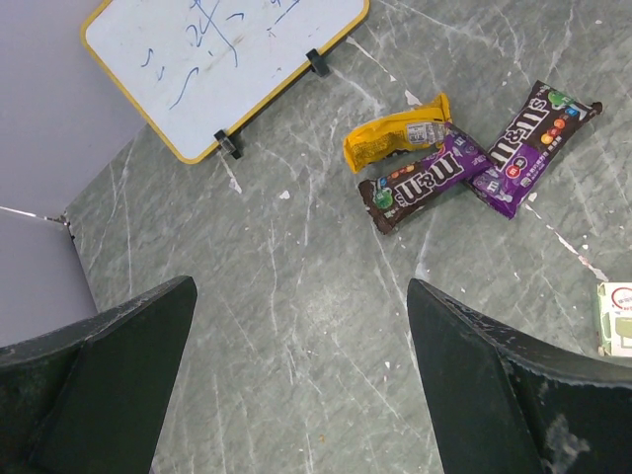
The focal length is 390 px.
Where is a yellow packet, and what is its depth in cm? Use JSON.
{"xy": [418, 128], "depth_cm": 37.4}
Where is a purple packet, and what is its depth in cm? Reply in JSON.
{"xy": [549, 118], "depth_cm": 33.2}
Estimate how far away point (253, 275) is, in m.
0.457
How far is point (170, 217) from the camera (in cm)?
53.4
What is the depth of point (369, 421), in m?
0.367
